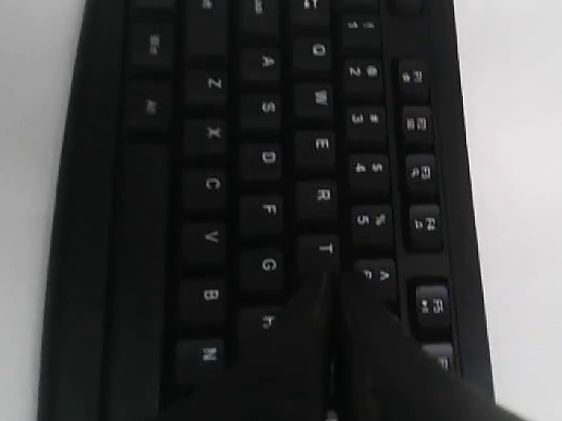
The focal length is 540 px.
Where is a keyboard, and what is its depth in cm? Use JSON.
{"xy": [266, 133], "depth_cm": 19.2}
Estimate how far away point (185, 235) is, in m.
0.178
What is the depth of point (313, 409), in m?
0.062
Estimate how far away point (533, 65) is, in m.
0.234
